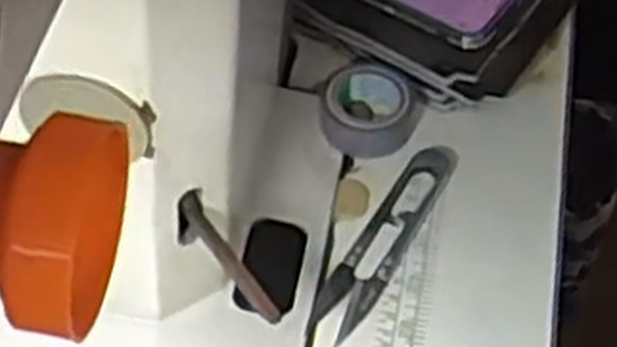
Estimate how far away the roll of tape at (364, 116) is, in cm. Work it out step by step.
Edges: (318, 111), (421, 111)
True size ~ 5.3 cm
Size in pixels = 421 - 318 = 103 px
Focal length ~ 1140 px
Depth = focal length * true size / size in pixels = 1140 * 5.3 / 103 = 58.7 cm
